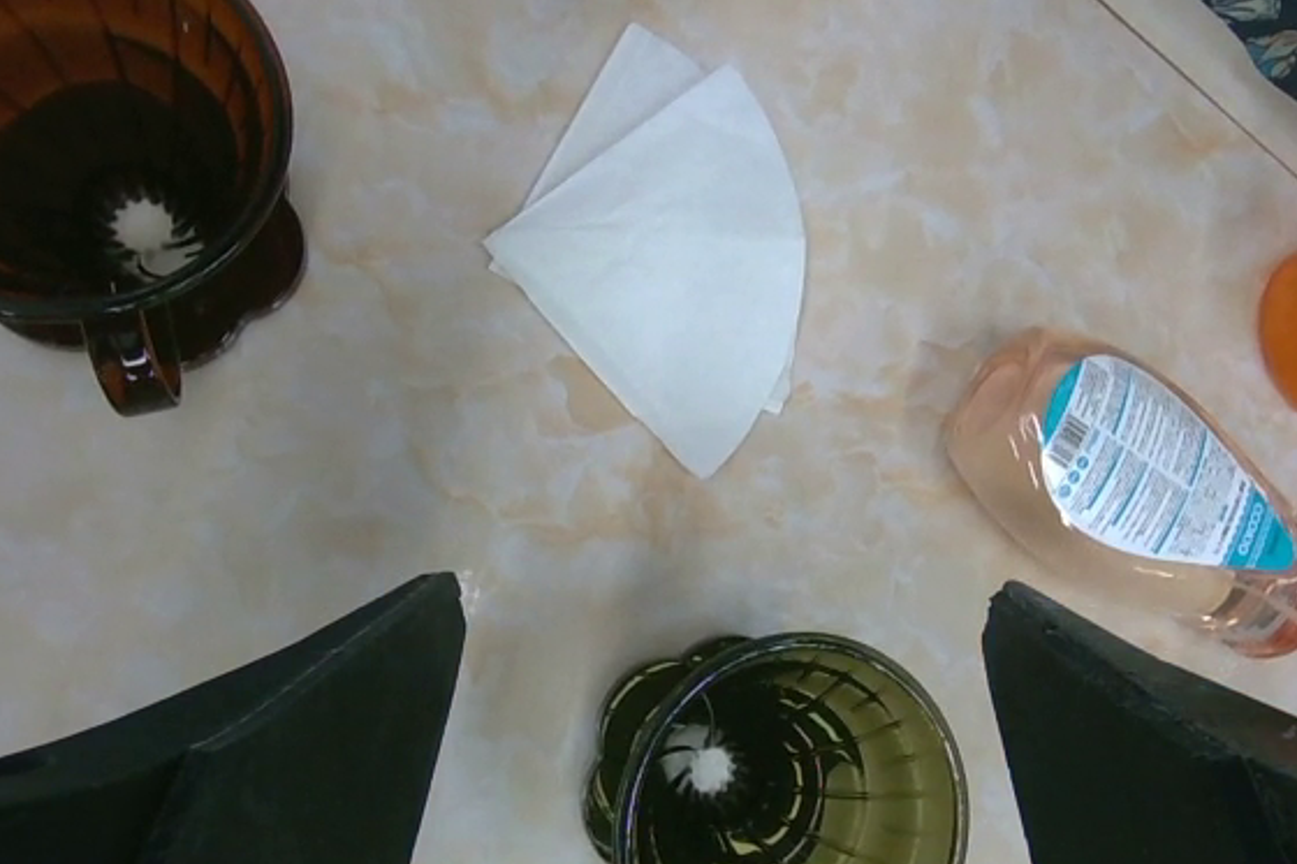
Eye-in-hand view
From the look of it, the brown dripper is 26 centimeters from the camera.
Relative to the camera, the filter sits at a depth of 33 centimeters.
The filter measures 12 centimeters across.
